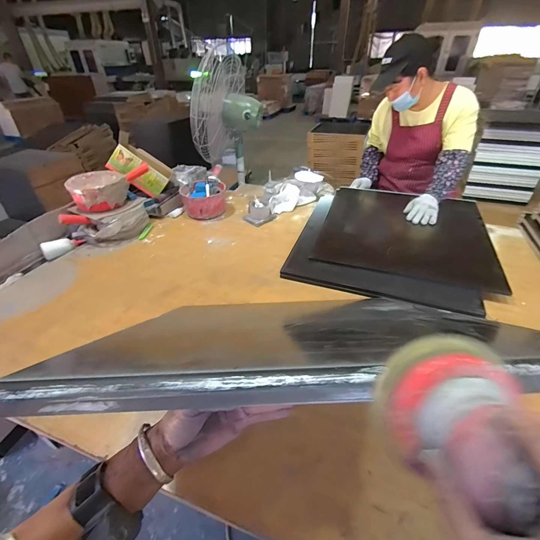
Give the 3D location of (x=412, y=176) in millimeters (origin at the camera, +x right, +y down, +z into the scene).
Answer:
(677, -442, 1372)

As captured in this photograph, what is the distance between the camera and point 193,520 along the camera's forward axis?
41.39 inches

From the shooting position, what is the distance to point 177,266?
98.7 centimetres

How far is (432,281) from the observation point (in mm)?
836

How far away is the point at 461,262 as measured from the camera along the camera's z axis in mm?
845

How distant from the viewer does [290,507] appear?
1.507ft

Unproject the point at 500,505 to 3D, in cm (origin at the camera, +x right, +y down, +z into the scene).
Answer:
(12.2, 12.5, 15.4)

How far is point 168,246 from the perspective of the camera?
3.609ft

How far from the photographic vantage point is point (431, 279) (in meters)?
0.837

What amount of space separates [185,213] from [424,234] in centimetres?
116.0

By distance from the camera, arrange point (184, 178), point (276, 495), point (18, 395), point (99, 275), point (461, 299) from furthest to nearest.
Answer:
point (184, 178)
point (99, 275)
point (461, 299)
point (276, 495)
point (18, 395)

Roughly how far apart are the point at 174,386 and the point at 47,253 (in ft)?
3.641

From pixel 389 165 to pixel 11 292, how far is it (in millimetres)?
1581

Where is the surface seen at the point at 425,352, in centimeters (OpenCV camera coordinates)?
(12.2, 6.4, 22.7)

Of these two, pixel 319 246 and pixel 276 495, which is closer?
pixel 276 495

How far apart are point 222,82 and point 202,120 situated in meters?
0.205

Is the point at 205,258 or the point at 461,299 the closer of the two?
the point at 461,299

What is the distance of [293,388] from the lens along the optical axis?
0.240 metres

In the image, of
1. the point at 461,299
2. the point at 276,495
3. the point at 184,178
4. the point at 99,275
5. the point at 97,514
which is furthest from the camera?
the point at 184,178

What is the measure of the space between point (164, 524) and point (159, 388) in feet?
3.784

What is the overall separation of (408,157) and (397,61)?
39.2 cm

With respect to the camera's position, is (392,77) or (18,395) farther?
(392,77)

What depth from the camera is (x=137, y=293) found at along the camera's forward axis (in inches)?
34.24
